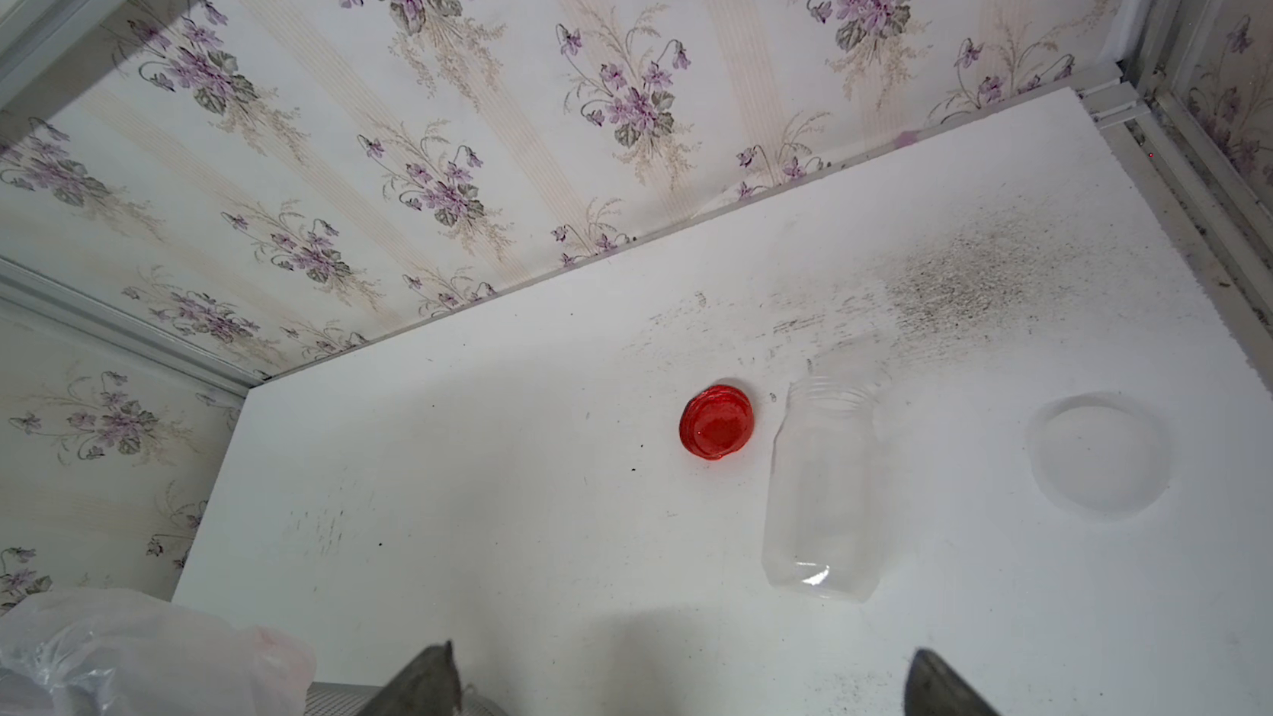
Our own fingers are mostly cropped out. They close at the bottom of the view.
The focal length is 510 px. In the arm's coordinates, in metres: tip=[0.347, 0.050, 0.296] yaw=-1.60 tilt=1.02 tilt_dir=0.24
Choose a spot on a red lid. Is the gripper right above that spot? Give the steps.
Red lid: at (717, 422)
Where the gripper would land: (856, 688)
Offset right in the image: about -0.085 m
Offset up in the image: about 0.187 m
Image right, in the arm's axes = (cos(yaw), sin(yaw)) = (cos(-1.60), sin(-1.60)) = (-0.029, -1.000)
Image up, in the arm's axes = (-sin(yaw), cos(yaw)) = (1.000, -0.029)
Move = offset right * image right + offset up * image up = -0.085 * (-0.029, -1.000) + 0.187 * (1.000, -0.029) = (0.189, 0.080) m
Target = tip + move = (0.347, 0.050) + (0.189, 0.080) = (0.536, 0.130) m
Distance to move = sqrt(0.189^2 + 0.080^2) = 0.205 m
Lined up (within 0.02 m)? 0.205 >= 0.02, so no
